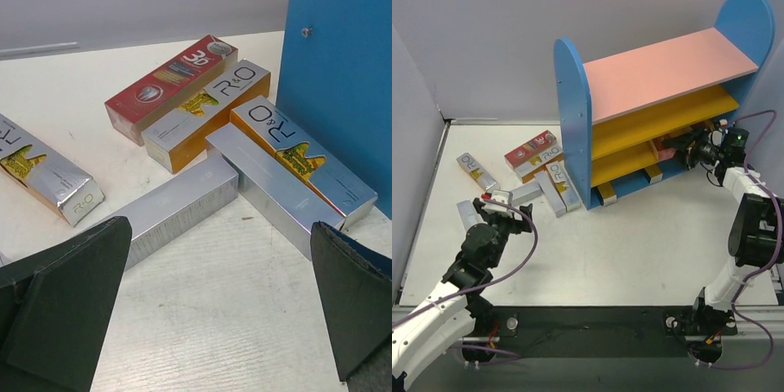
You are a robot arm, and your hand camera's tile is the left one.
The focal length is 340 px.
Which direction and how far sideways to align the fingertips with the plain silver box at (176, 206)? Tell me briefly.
Looks like 4.8 cm to the left.
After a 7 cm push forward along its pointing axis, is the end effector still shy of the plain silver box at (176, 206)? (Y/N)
Y
